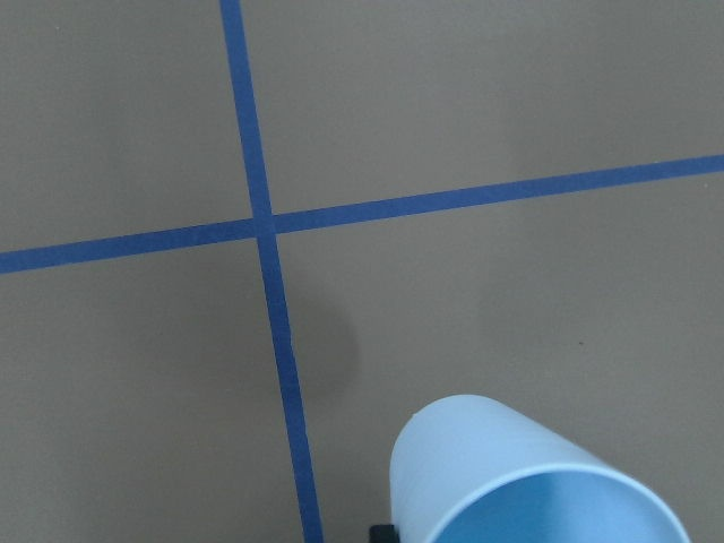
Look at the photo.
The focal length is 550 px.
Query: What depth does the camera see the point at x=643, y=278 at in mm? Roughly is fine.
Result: Roughly 319 mm.
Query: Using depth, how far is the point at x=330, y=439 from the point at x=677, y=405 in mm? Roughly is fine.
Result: Roughly 202 mm.
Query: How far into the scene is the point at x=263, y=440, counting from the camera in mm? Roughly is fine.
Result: Roughly 283 mm.
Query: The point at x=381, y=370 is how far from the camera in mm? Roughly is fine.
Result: Roughly 293 mm.
